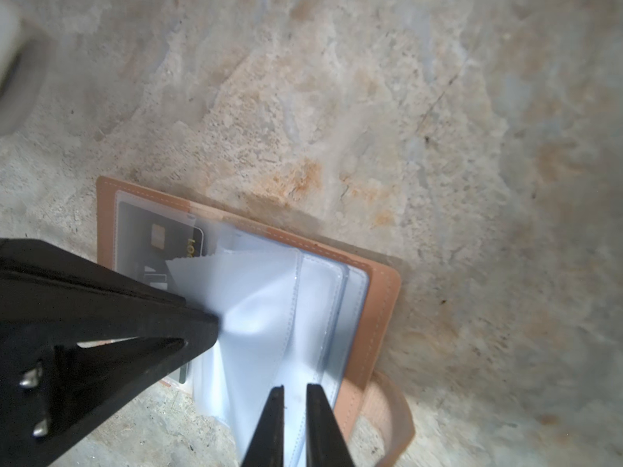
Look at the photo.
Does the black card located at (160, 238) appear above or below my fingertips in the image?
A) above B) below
A)

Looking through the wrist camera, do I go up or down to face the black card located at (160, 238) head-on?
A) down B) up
B)

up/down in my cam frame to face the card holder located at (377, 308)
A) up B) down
A)

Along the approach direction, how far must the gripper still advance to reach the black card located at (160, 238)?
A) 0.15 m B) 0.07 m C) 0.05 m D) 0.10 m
B)

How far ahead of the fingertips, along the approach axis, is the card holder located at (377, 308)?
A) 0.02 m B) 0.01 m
A)

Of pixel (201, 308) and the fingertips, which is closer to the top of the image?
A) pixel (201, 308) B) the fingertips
A)

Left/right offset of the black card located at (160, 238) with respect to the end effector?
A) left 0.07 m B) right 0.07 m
A)

